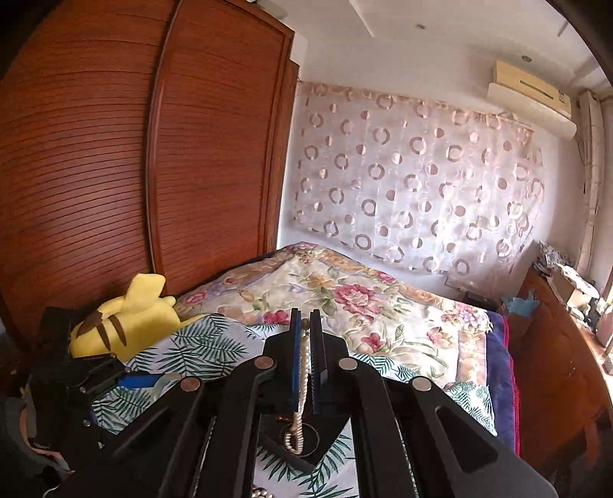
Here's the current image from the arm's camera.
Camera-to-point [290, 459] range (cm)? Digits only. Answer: 21.8
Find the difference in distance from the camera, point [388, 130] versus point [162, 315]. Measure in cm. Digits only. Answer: 105.6
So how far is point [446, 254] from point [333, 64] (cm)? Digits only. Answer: 204.6
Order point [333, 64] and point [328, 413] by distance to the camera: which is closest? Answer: point [328, 413]
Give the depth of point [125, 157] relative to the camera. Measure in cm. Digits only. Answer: 59.0
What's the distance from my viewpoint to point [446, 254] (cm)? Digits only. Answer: 176.1
